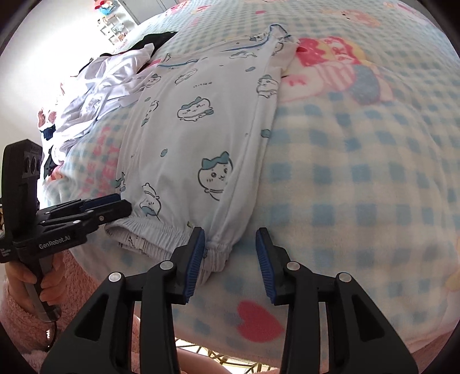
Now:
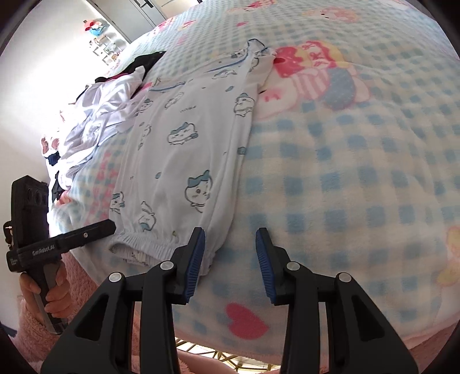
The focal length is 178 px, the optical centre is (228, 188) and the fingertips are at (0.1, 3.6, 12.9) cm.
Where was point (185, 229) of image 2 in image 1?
[197, 218]
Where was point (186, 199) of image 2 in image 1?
[199, 183]
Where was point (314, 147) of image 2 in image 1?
[343, 137]
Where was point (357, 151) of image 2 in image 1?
[387, 146]
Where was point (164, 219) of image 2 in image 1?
[172, 205]
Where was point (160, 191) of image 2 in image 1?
[167, 173]
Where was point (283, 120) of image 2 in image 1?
[310, 106]
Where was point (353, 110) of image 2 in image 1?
[379, 107]
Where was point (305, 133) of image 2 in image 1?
[334, 122]
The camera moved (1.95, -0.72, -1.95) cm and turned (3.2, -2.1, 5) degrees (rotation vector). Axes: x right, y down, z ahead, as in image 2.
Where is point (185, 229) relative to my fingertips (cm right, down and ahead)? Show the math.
Same point in image 1: (197, 218)
Lens distortion: too large to triangulate
Depth by eye ≈ 14.4 cm
Right of the camera ≈ -3.7 cm
Down from the camera ≈ 3.5 cm
From the fingertips = (right, down, depth) - fingertips = (-3.7, 3.5, 14.4) - (0.1, 3.6, 12.9) = (-3.8, -0.1, 1.5) cm
Would closing now pinch that exact spot? maybe
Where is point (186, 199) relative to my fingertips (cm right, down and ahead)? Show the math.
Same point in image 1: (199, 183)
Lens distortion: too large to triangulate
Depth by eye ≈ 15.4 cm
Right of the camera ≈ -3.8 cm
Down from the camera ≈ 1.0 cm
From the fingertips = (right, down, depth) - fingertips = (-3.8, 1.0, 15.4) - (0.1, 3.6, 12.9) = (-3.9, -2.6, 2.5) cm
Would closing now pinch that exact spot? no
